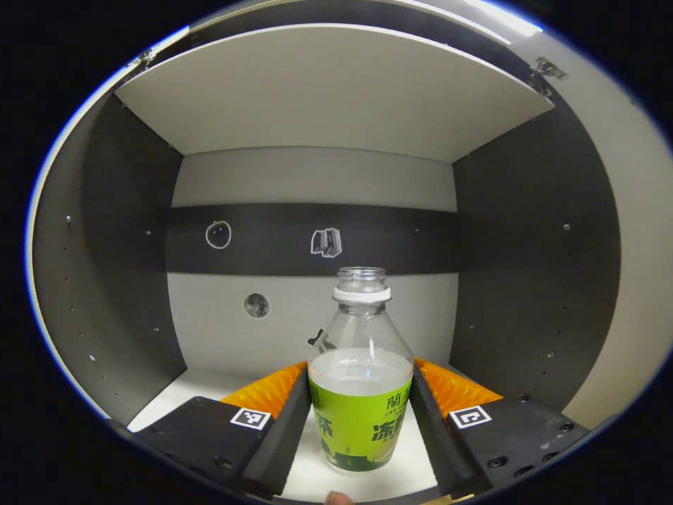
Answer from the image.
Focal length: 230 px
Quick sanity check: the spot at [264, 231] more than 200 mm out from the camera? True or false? true
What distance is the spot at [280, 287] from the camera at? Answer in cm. 32.9 cm
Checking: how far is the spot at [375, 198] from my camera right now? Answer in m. 0.350 m
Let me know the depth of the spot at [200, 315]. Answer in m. 0.311 m
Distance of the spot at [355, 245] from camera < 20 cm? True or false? false
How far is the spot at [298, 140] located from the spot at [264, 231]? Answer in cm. 17.4 cm
